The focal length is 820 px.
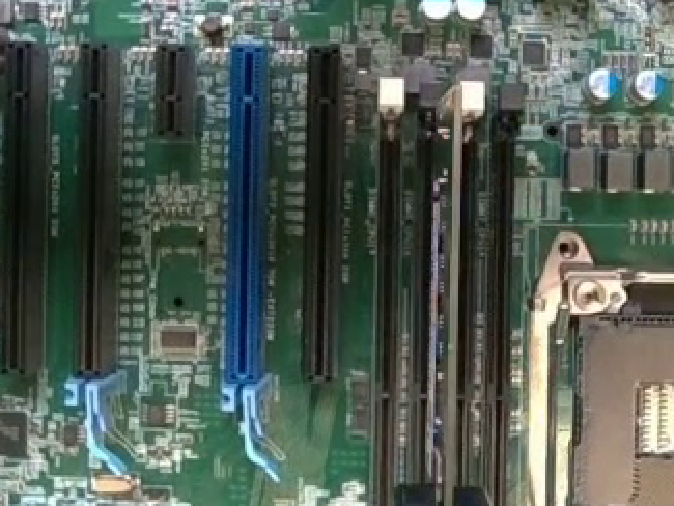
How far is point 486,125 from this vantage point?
0.221 m

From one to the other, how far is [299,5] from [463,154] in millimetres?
62

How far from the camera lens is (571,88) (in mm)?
223

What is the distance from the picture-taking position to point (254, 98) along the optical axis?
21.8cm

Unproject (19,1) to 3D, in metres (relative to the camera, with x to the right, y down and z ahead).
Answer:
(-0.089, -0.071, 0.228)

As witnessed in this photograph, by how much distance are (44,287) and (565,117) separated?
0.152 meters

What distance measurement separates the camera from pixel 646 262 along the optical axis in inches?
8.83

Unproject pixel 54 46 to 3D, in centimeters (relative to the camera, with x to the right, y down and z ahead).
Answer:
(-7.9, -5.8, 22.8)

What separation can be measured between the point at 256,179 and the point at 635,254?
0.107 metres

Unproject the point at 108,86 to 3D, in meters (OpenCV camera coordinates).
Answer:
(-0.061, -0.045, 0.221)

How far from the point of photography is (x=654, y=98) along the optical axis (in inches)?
8.45

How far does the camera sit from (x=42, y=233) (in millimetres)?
228

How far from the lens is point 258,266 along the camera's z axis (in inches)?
8.80

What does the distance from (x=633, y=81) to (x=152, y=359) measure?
6.03 inches

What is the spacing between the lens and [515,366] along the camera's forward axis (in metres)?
0.227

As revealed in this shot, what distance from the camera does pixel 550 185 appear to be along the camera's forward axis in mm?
225

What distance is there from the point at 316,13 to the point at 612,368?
129mm

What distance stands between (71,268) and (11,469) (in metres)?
0.059
